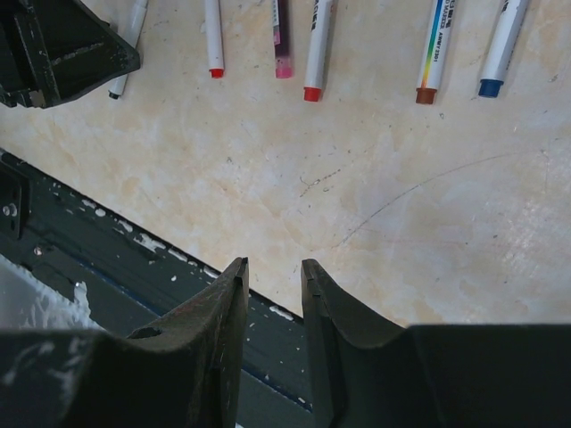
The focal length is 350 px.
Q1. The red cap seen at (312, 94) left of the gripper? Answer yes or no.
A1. no

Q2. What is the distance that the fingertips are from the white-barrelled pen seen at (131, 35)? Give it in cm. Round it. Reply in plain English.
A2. Close to 22 centimeters.

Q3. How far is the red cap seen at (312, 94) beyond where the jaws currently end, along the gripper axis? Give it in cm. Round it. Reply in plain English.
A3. Still 11 centimeters.

